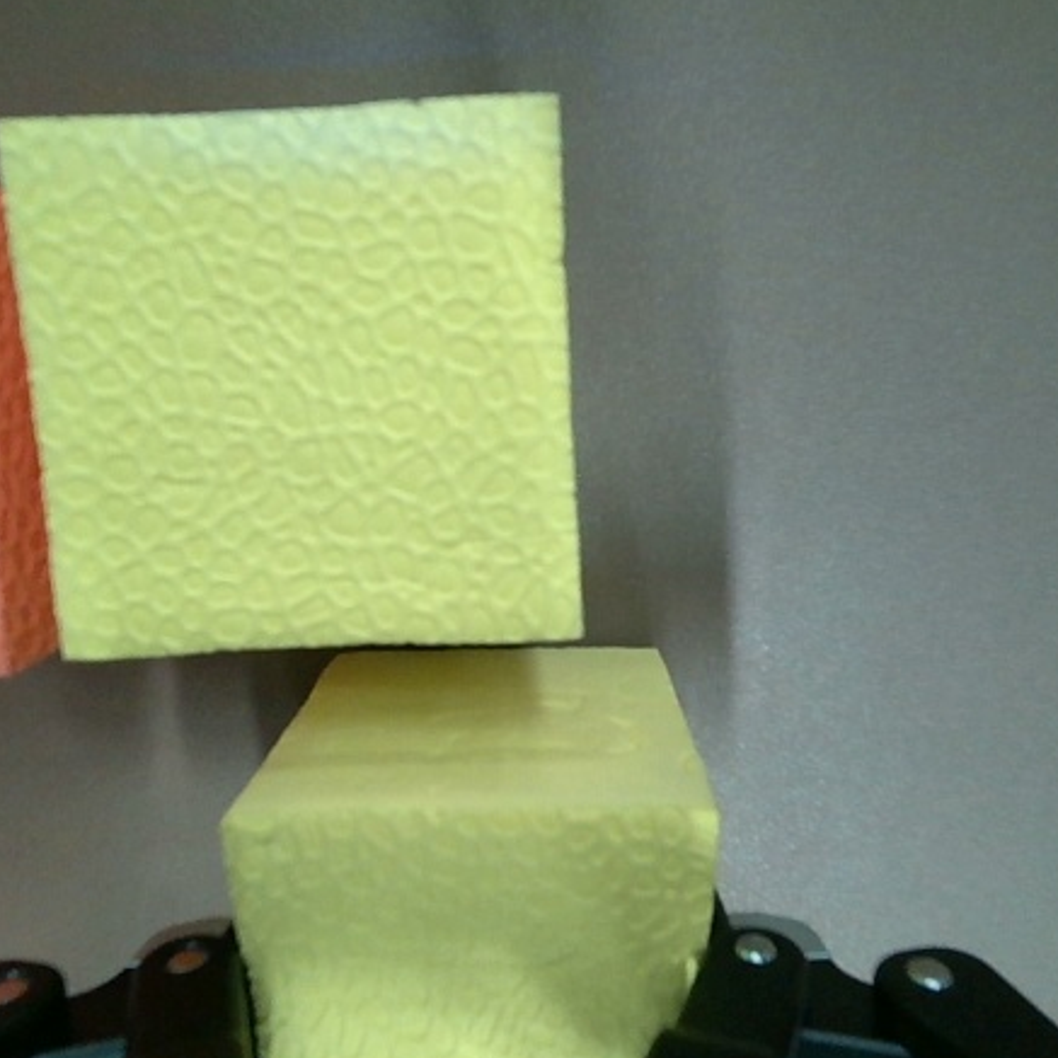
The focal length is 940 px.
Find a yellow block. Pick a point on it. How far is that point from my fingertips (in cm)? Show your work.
Where the fingertips would meet: pixel (495, 858), depth: about 16.4 cm
Yellow block: pixel (473, 841), depth: about 10.6 cm
Ahead = object depth - fingertip depth = 10.6 - 16.4 = -5.8 cm
Right of the fingertips: about 0.1 cm
Down from the fingertips: about -2.3 cm
Straight-line distance = sqrt(ahead^2 + right^2 + down^2) = sqrt((-5.8)^2 + 0.1^2 + (-2.3)^2) = 6.2 cm
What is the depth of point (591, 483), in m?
0.169
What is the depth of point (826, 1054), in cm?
10.2
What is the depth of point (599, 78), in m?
0.158
